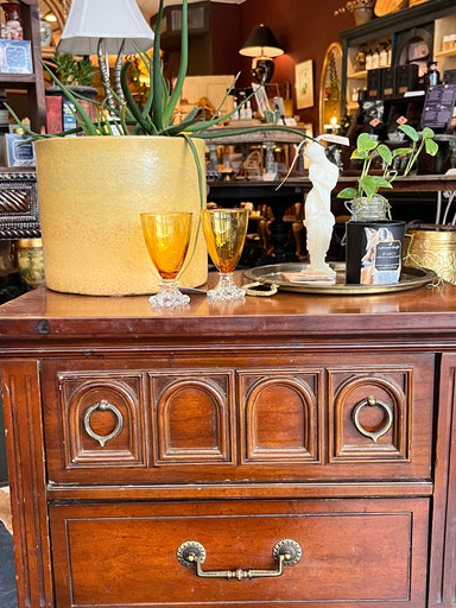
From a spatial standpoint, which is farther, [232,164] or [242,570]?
[232,164]

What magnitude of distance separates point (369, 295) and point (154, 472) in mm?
421

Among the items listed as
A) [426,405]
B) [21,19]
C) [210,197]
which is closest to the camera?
[426,405]

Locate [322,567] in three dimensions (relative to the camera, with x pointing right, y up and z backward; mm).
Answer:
(141, -393, -1036)

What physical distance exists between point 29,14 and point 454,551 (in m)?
2.31

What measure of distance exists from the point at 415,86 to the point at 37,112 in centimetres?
423

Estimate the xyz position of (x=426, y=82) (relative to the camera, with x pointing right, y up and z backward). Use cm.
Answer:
(156, 174, -560)

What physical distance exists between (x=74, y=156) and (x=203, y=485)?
0.55m

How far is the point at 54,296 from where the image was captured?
3.81 feet

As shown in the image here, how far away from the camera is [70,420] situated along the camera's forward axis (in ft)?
3.28

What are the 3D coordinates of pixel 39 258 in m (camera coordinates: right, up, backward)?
(-0.71, 0.17, -2.68)

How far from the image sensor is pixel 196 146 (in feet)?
3.91

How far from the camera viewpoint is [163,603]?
1050 millimetres

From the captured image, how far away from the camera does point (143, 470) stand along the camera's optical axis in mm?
1011

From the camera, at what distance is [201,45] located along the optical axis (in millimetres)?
9576

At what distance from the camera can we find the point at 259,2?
29.4ft

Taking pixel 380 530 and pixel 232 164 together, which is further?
pixel 232 164

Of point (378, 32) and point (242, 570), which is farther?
point (378, 32)

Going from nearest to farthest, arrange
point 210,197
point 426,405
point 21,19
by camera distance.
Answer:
point 426,405, point 21,19, point 210,197

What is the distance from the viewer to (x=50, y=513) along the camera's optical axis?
40.5 inches

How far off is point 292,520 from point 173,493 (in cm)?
18

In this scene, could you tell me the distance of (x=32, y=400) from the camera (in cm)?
100

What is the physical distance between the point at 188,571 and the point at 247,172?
190 inches
